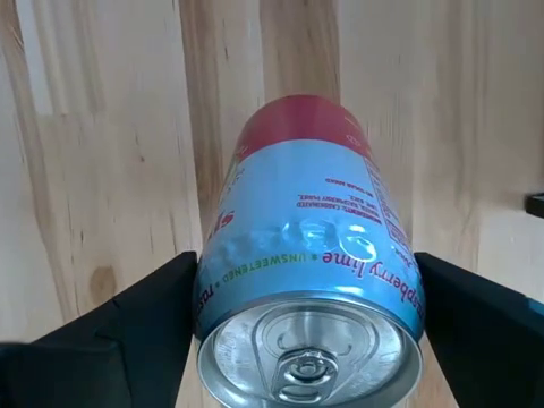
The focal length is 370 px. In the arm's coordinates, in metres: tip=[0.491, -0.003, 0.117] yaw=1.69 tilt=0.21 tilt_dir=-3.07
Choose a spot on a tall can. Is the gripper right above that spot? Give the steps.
Tall can: at (311, 299)
Where the gripper would land: (314, 267)
Offset right in the image ≈ -0.004 m
Offset up in the image ≈ 0.003 m
Image right, in the arm's axes = (cos(yaw), sin(yaw)) = (cos(1.69), sin(1.69)) = (-0.119, 0.993)
Image up, in the arm's axes = (-sin(yaw), cos(yaw)) = (-0.993, -0.119)
Move = offset right · image right + offset up · image up = -0.004 · (-0.119, 0.993) + 0.003 · (-0.993, -0.119) = (-0.003, -0.004) m
New position = tip + move = (0.491, -0.003) + (-0.003, -0.004) = (0.488, -0.007) m
Distance to move = √((-0.003)² + (-0.004)²) = 0.005 m
Lined up (within 0.02 m)? 0.005 < 0.02, so yes
